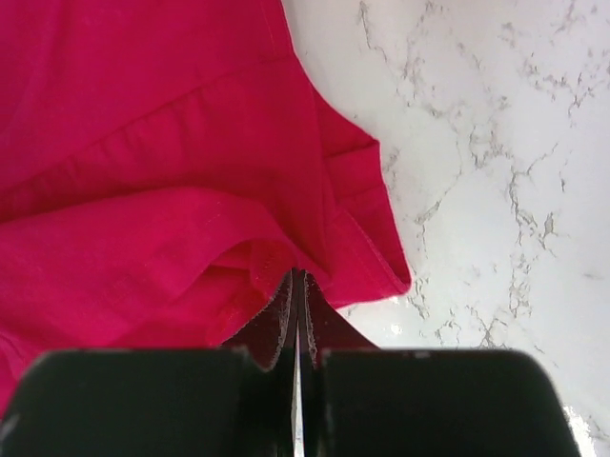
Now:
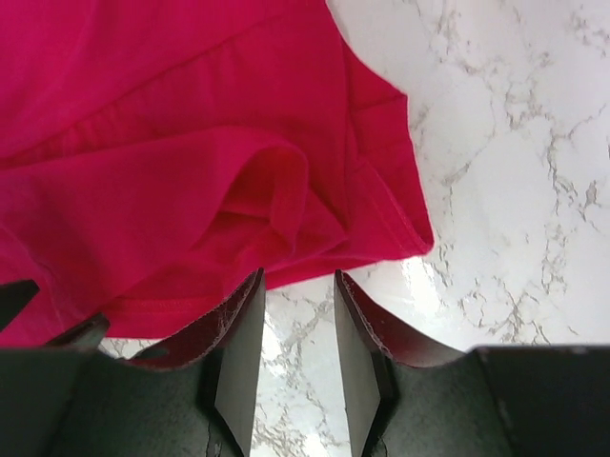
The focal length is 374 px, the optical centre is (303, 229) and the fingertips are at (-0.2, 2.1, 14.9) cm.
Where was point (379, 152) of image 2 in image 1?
[355, 198]
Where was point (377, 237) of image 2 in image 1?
[358, 280]
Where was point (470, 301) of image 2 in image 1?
[446, 330]
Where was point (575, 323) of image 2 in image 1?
[540, 342]
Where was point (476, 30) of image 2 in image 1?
[439, 76]
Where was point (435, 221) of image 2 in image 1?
[410, 258]
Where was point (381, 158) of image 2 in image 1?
[357, 204]
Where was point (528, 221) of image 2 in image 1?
[495, 252]
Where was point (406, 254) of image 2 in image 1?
[385, 295]
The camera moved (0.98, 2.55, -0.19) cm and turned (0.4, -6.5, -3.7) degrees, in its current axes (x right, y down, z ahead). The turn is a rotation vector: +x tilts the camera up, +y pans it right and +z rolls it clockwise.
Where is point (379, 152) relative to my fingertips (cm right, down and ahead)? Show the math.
Same point in image 1: (355, 198)
Lens distortion: small
With the camera's turn undone = (355, 198) rotated by (-0.4, 6.5, 3.7) degrees = (401, 205)
Disparity in y = 205 − 152 = 53 px
Pixels from centre = 205 − 229 = -24 px
Depth = (focal length × move down − pixels from centre × move ahead) / disparity = (374 × 2.55 − (-24) × (-0.19)) / 53 = (953.7 − 4.56) / 53 = 949.14 / 53 = 17.9 cm
Right of the camera = (x − centre x) × depth / focal length = (379 − 303) × 17.9 / 374 = 3.6 cm
Down from the camera = (y − centre y) × depth / focal length = (152 − 229) × 17.9 / 374 = -3.7 cm
From the fingertips = (right, down, depth) − fingertips = (3.6, -3.7, 17.9) − (-0.2, 2.1, 14.9) = (3.8, -5.8, 3.0) cm
Between the fingers? no
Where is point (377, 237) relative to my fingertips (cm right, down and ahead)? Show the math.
Same point in image 1: (358, 280)
Lens distortion: small
With the camera's turn undone = (358, 280) rotated by (-0.4, 6.5, 3.7) degrees = (399, 289)
Disparity in y = 289 − 237 = 52 px
Pixels from centre = 289 − 229 = 60 px
Depth = (focal length × move down − pixels from centre × move ahead) / disparity = (374 × 2.55 − 60 × (-0.19)) / 52 = (953.7 − (-11.4)) / 52 = 965.1 / 52 = 18.6 cm
Right of the camera = (x − centre x) × depth / focal length = (377 − 303) × 18.6 / 374 = 3.7 cm
Down from the camera = (y − centre y) × depth / focal length = (237 − 229) × 18.6 / 374 = 0.4 cm
From the fingertips = (right, down, depth) − fingertips = (3.7, 0.4, 18.6) − (-0.2, 2.1, 14.9) = (3.9, -1.7, 3.7) cm
Between the fingers? no
